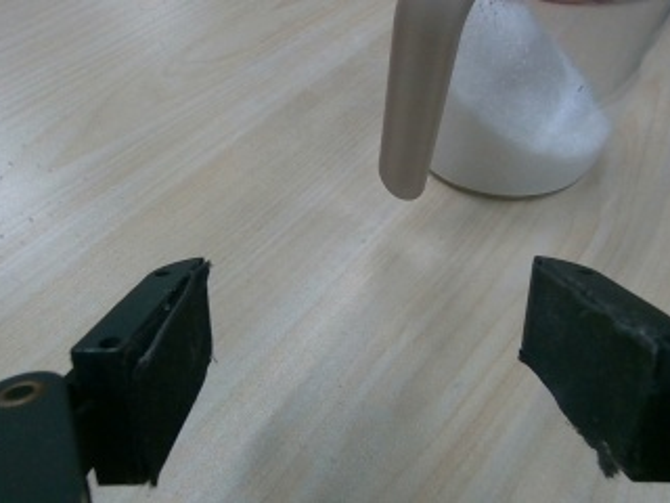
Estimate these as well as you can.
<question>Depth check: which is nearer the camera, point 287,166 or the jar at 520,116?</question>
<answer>The jar at 520,116 is in front.</answer>
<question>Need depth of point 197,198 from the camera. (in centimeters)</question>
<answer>Approximately 18.1 centimeters.</answer>
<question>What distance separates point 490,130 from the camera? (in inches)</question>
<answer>6.1 inches or so.</answer>
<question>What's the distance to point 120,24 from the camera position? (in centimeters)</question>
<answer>That's 26.4 centimeters.</answer>
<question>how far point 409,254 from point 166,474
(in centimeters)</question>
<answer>About 10.2 centimeters apart.</answer>
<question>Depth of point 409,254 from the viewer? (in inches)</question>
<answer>6.4 inches.</answer>
